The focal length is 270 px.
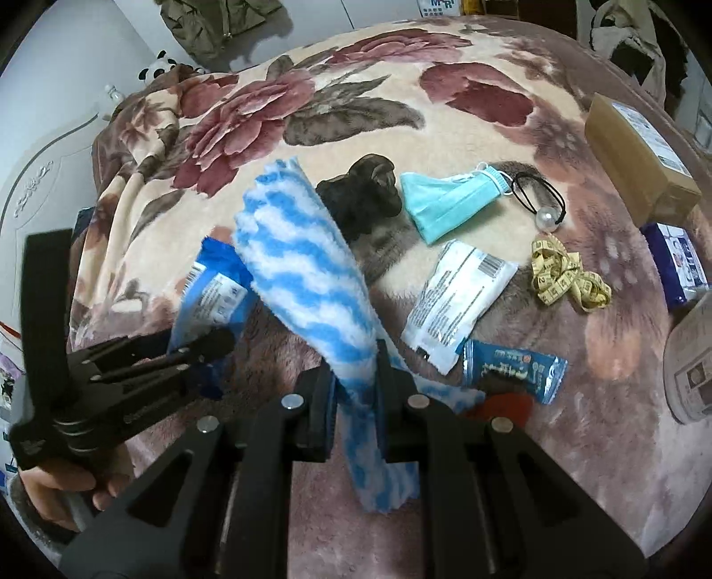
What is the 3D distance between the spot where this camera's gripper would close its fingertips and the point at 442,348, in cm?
8.2

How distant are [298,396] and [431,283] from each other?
0.148 m

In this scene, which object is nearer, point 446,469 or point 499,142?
point 446,469

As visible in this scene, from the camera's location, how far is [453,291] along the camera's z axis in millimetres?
191

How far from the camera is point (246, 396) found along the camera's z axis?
0.770 feet

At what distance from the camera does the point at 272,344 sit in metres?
0.248

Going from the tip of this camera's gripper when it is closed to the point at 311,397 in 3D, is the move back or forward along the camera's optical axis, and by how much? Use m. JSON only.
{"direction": "back", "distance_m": 0.049}

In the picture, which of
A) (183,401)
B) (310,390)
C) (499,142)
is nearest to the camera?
(310,390)

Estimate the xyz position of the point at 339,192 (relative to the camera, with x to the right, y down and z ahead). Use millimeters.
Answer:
(-10, -76, 215)

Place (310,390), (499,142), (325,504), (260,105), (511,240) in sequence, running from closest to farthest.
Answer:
1. (310,390)
2. (325,504)
3. (511,240)
4. (499,142)
5. (260,105)

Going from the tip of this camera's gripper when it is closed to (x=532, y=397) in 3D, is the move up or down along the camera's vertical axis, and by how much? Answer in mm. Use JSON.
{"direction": "down", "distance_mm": 44}

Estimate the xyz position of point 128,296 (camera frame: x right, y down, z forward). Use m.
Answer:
(-0.408, 0.021, 0.379)

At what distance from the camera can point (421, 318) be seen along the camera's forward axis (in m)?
0.196

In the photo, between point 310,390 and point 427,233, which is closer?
point 310,390

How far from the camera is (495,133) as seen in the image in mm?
261

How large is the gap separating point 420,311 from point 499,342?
6.9cm

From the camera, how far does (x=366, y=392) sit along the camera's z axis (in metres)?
0.093

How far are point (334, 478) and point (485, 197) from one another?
0.835 feet

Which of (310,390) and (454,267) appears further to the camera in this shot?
(454,267)

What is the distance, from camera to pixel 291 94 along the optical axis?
52.6 cm

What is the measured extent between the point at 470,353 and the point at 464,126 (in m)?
0.269

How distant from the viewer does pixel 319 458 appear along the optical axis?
0.210 ft

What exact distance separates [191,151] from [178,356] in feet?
2.485

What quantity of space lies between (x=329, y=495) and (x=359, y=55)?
2.941ft

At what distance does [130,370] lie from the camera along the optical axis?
10.8 centimetres

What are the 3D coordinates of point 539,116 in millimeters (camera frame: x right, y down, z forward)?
(260, -233, 260)

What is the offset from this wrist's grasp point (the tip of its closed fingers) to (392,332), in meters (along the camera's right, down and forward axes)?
(0.032, 0.002, 0.088)
